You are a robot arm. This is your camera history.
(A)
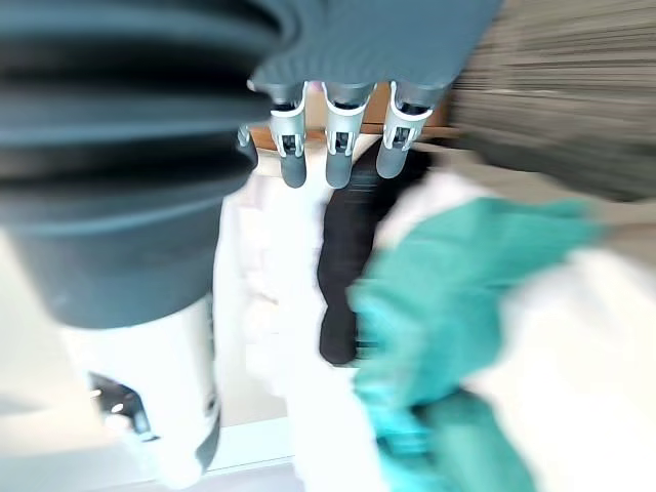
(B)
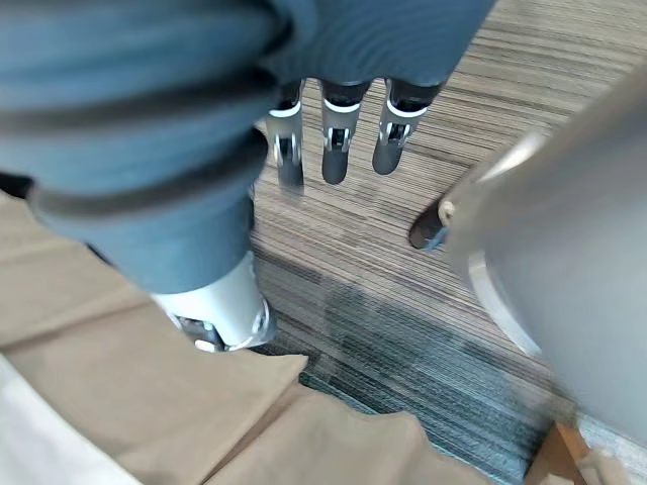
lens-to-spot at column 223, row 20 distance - 4.7cm
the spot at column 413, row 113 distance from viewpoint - 12.4cm
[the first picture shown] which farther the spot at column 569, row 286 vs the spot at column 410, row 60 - The spot at column 569, row 286
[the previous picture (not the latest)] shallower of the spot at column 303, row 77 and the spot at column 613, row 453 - The spot at column 303, row 77
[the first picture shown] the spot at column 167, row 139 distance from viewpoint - 6.2cm
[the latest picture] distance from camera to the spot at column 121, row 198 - 6.9cm
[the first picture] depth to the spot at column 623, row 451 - 15.6cm
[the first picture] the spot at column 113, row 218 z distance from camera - 6.1cm
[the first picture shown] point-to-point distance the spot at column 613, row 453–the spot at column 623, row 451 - 0.5cm
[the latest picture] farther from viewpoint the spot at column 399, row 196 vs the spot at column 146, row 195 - The spot at column 399, row 196
